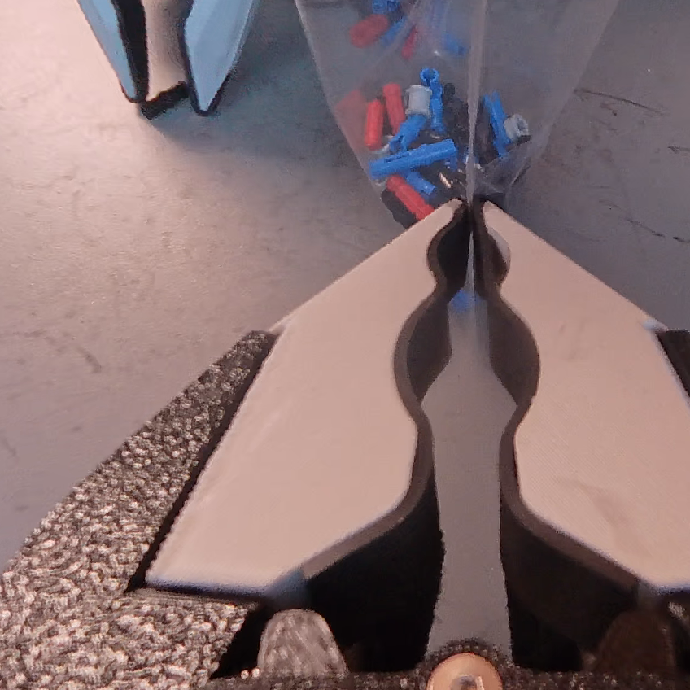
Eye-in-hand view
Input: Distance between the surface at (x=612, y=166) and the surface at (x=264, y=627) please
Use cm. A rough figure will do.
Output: 19
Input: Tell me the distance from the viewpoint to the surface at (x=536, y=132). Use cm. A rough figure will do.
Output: 20
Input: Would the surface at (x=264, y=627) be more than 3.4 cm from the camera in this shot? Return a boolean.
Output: true
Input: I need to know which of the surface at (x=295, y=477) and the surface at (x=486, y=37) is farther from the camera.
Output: surface at (x=486, y=37)
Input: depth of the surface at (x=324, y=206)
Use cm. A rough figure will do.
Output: 20
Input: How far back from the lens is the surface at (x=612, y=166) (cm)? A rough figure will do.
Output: 20
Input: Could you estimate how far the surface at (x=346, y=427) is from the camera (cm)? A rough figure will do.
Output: 8
